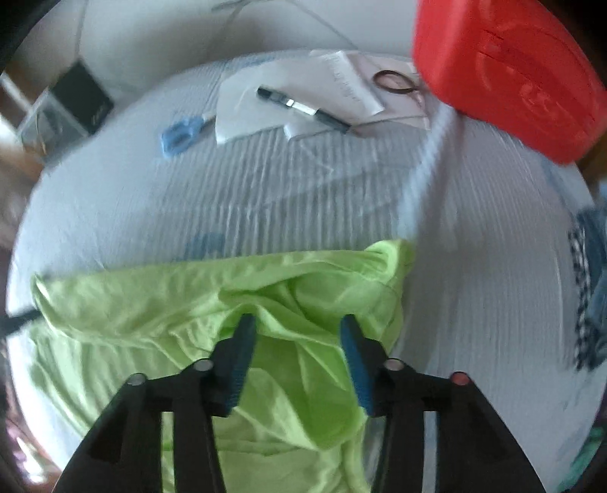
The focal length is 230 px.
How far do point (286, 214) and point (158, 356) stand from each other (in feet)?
0.539

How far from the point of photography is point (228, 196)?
19.5cm

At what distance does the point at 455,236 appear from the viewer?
0.550 feet

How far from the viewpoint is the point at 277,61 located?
0.241m

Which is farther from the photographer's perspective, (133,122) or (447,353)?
(133,122)

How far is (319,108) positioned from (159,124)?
0.220 m

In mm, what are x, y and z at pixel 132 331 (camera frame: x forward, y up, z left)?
(164, -64, 151)

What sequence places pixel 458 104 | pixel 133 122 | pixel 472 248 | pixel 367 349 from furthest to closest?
pixel 133 122 > pixel 458 104 > pixel 472 248 > pixel 367 349

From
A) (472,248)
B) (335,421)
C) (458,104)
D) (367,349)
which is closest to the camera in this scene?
(367,349)

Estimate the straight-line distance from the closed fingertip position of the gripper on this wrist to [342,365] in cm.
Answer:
3.9

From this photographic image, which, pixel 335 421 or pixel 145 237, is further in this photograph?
pixel 145 237

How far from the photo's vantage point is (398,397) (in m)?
0.059

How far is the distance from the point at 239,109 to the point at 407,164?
0.623 ft

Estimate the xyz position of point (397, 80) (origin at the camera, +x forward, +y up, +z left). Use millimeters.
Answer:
(217, 237, -128)

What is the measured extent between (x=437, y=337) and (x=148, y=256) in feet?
0.865

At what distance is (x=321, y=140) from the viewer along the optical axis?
20.2 cm

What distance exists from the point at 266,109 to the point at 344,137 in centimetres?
9.1

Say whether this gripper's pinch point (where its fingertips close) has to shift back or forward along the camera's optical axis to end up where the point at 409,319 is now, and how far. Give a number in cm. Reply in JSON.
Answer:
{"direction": "forward", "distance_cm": 2.7}

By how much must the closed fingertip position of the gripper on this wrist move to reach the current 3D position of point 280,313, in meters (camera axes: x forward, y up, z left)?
(0.010, 0.004, 0.012)

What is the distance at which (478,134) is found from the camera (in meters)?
0.195

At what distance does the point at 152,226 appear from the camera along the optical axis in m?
0.198

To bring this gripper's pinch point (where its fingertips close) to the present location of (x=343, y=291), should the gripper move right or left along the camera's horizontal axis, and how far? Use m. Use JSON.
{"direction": "right", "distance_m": 0.027}

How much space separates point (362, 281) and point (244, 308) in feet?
0.251

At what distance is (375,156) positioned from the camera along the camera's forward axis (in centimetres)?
19.3

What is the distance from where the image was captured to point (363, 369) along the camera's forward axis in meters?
0.077

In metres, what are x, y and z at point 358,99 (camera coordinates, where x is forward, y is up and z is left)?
(0.210, 0.182, -0.066)
